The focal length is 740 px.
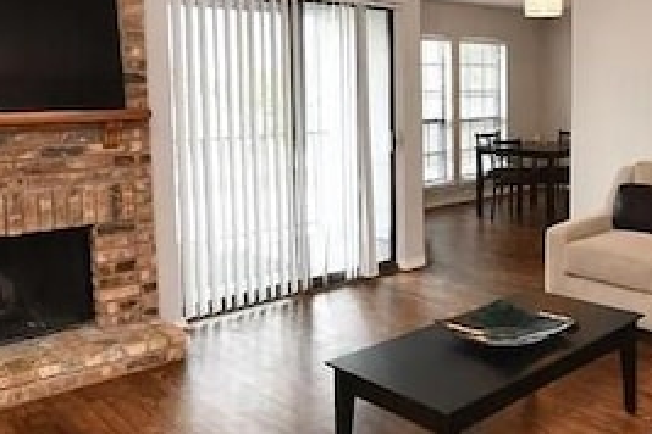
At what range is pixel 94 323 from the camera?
4072 mm

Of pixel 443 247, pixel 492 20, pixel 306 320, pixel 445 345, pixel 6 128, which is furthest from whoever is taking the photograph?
pixel 492 20

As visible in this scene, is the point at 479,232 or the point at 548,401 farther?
the point at 479,232

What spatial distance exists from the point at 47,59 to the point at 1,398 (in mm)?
1520

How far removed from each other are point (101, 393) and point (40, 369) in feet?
0.93

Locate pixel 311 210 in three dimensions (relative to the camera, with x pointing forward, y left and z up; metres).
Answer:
(4.98, 0.07, 0.05)

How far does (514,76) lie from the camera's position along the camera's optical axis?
8.86 meters

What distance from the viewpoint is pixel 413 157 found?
542 centimetres

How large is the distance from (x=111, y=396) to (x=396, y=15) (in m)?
3.13

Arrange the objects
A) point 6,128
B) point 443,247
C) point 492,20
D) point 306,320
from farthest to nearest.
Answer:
point 492,20
point 443,247
point 306,320
point 6,128

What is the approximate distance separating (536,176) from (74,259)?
16.2ft

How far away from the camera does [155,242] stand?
167 inches

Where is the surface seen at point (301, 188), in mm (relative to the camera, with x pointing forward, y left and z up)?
(4889, 135, 191)

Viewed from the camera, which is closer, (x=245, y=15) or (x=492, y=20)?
(x=245, y=15)

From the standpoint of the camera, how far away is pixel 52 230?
3.87 metres

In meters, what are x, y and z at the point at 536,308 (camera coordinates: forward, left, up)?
(3.01, -0.88, -0.38)

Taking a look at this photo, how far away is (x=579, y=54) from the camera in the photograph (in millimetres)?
4770

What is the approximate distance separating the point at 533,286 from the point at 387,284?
39.5 inches

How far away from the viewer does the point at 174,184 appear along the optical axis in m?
4.28

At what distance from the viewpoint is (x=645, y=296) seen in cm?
364

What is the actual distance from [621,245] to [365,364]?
197 cm

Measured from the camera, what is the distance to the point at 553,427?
2.83 metres
